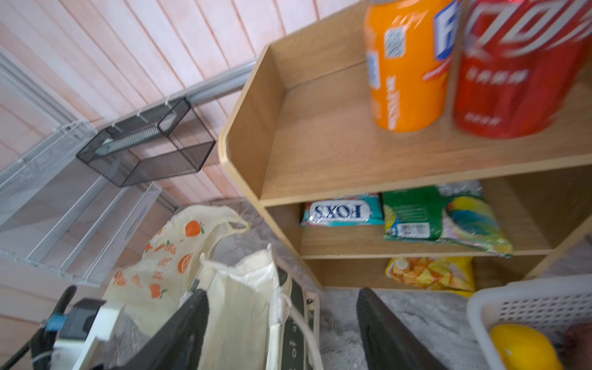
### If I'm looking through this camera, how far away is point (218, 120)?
Approximately 0.578 m.

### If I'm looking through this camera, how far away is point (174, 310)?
Approximately 0.531 m.

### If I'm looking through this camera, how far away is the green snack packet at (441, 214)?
Approximately 0.271 m.

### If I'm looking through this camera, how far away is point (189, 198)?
Approximately 0.878 m.

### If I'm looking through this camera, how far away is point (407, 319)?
Approximately 0.375 m.

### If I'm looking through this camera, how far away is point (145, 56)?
Approximately 0.483 m.

